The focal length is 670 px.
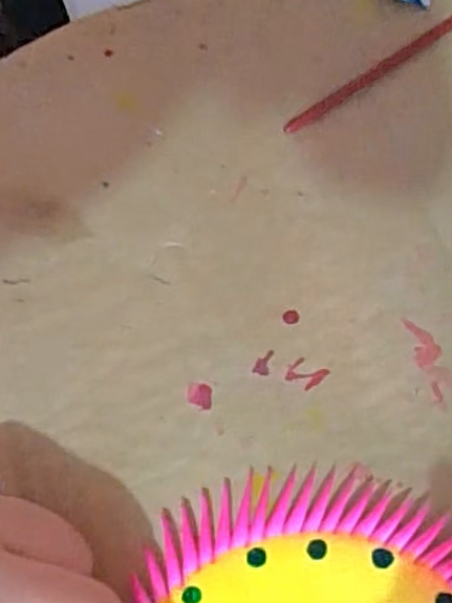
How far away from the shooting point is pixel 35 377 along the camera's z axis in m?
0.225

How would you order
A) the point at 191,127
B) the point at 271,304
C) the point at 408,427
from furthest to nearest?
the point at 191,127, the point at 271,304, the point at 408,427

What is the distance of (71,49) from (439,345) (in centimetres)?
19.0

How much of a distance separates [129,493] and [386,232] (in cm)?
11.8

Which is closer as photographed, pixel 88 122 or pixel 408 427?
pixel 408 427

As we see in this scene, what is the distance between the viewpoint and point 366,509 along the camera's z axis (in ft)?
0.623

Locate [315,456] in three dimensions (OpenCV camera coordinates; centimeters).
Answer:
(2.7, 4.6, 20.1)

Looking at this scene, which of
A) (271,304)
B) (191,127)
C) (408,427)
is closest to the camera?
(408,427)

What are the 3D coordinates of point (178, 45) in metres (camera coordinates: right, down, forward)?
(-0.019, -0.105, 0.277)

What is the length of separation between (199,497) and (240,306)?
0.061 metres

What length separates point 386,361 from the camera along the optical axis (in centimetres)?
21.0

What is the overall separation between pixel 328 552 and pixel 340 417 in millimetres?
39

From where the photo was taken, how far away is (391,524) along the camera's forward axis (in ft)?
0.611

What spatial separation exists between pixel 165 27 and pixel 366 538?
21.4 centimetres

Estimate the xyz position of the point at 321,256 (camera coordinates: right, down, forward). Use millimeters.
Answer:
(33, -15, 226)

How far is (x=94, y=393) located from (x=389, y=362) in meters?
0.094

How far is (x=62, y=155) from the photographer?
0.848 feet

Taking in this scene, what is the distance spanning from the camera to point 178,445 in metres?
0.209

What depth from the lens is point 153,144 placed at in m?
0.255

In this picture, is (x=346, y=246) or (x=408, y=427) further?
(x=346, y=246)

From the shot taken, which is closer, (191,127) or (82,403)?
(82,403)

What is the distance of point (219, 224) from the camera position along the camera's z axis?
9.33 inches

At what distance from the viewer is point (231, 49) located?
0.272m
